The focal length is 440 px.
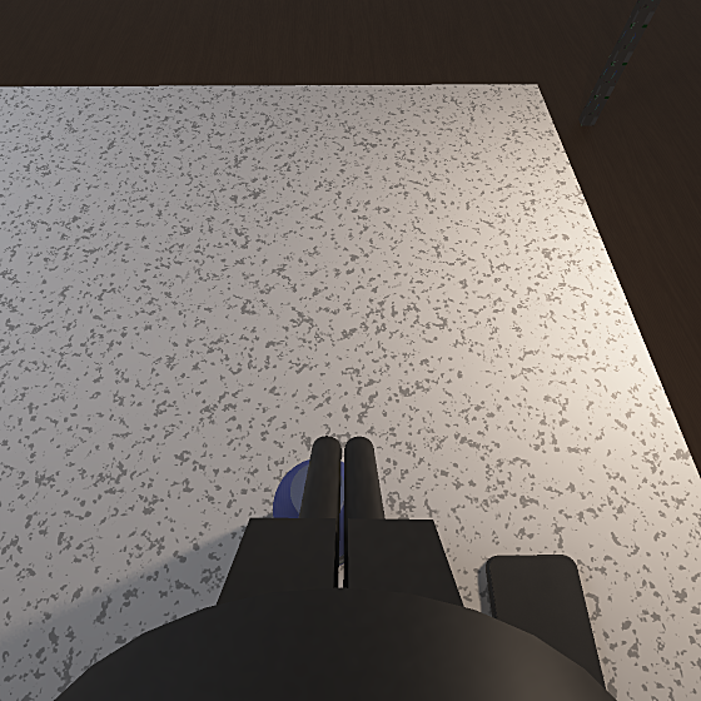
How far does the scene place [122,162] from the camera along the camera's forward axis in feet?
1.965

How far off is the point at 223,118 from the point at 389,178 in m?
0.271

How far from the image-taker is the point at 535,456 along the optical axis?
41.1 cm

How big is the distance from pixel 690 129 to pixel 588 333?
7.636ft

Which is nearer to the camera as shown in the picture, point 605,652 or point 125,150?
point 605,652

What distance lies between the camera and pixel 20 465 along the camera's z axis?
399 millimetres

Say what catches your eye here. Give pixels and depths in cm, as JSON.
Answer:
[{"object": "phone", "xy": [545, 603], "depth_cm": 34.5}]

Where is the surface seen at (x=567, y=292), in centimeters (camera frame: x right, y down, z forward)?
(24.8, -6.7, 50.4)

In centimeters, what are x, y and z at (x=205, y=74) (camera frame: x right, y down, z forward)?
(-73.3, -139.9, 223.3)

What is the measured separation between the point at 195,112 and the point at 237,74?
1929 mm

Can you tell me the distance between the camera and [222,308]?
0.485 m

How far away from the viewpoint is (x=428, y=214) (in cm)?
56.0

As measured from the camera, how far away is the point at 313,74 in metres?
2.248

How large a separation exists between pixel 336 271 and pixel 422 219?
0.447 ft

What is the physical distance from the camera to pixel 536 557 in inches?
14.23

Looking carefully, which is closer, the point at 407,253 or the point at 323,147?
the point at 407,253

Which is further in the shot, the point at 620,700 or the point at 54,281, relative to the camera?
the point at 54,281

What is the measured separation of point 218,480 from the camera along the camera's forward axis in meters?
0.396
